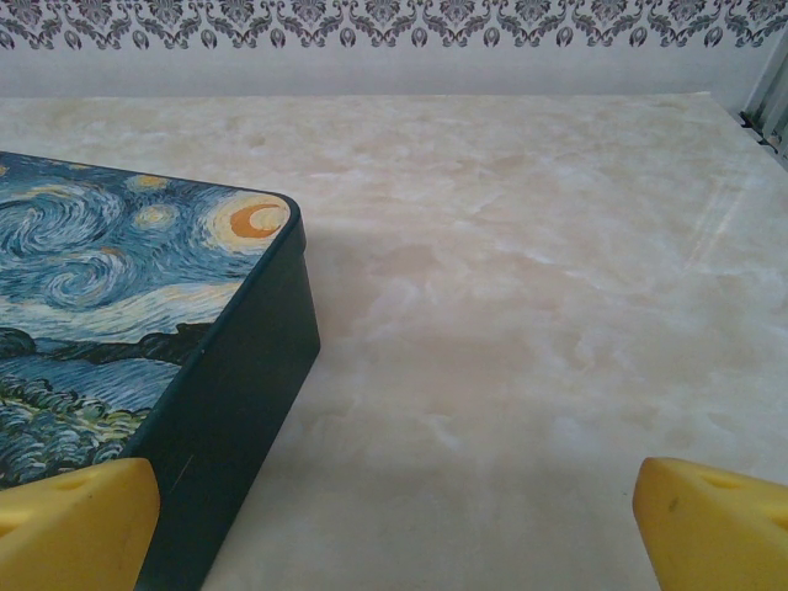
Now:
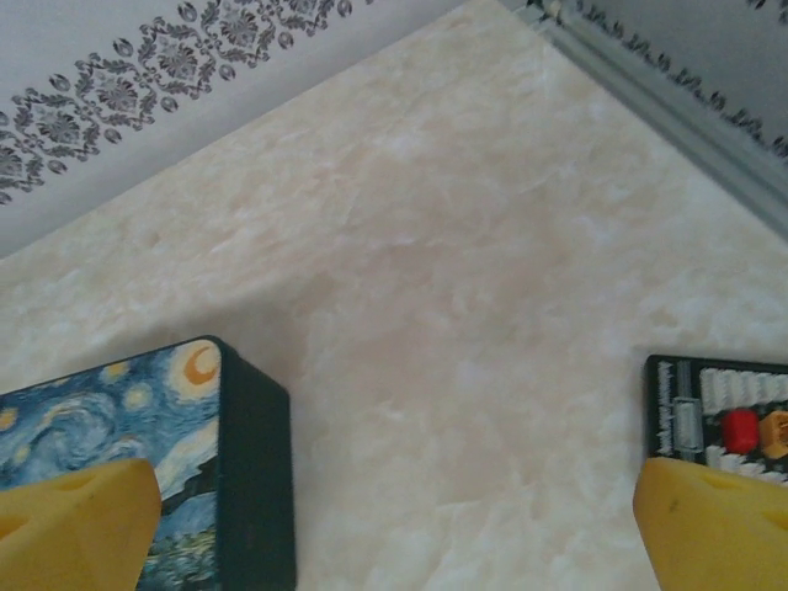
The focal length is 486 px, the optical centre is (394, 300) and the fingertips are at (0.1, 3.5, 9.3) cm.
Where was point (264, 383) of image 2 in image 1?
[305, 307]
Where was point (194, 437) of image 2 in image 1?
[196, 289]
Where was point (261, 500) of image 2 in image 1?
[226, 437]
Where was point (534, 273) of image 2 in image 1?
[700, 362]
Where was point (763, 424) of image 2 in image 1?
out of view
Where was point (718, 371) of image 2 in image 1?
out of view
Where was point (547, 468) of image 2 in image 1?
out of view
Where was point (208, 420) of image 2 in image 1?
[228, 279]
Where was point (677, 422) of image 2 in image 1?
out of view
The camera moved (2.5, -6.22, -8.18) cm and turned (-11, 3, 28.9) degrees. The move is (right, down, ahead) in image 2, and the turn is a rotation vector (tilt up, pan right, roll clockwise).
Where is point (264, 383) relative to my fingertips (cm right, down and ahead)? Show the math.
Same point in image 1: (305, 307)
Lens distortion: small
With the camera's turn undone = (305, 307) rotated by (11, -3, -28.9) degrees = (270, 266)
Shift in y = 266 − 383 = -117 px
Pixels from centre = 266 − 300 = -34 px
Depth = (focal length × move down − pixels from centre × move ahead) ÷ shift = (486 × (-6.22) − (-34) × (-8.18)) ÷ (-117) = (-3022.92 − 278.12) ÷ (-117) = -3301.04 ÷ (-117) = 28.2 cm
Right of the camera = (x − centre x) × depth ÷ focal length = (264 − 394) × 28.2 ÷ 486 = -7.5 cm
Down from the camera = (y − centre y) × depth ÷ focal length = (383 − 300) × 28.2 ÷ 486 = 4.8 cm
Offset = (right, down, depth) − fingertips = (-7.5, 4.8, 28.2) − (0.1, 3.5, 9.3) = (-7.6, 1.3, 18.9) cm
Between the fingers? no
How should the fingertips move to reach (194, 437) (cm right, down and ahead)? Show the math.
Same point in image 1: (196, 289)
Lens distortion: small
With the camera's turn undone = (196, 289) rotated by (11, -3, -28.9) degrees = (163, 304)
Shift in y = 304 − 437 = -133 px
Pixels from centre = 304 − 300 = 4 px
Depth = (focal length × move down − pixels from centre × move ahead) ÷ shift = (486 × (-6.22) − 4 × (-8.18)) ÷ (-133) = (-3022.92 − (-32.72)) ÷ (-133) = -2990.2 ÷ (-133) = 22.5 cm
Right of the camera = (x − centre x) × depth ÷ focal length = (194 − 394) × 22.5 ÷ 486 = -9.3 cm
Down from the camera = (y − centre y) × depth ÷ focal length = (437 − 300) × 22.5 ÷ 486 = 6.3 cm
Offset = (right, down, depth) − fingertips = (-9.3, 6.3, 22.5) − (0.1, 3.5, 9.3) = (-9.4, 2.8, 13.2) cm
Between the fingers? no
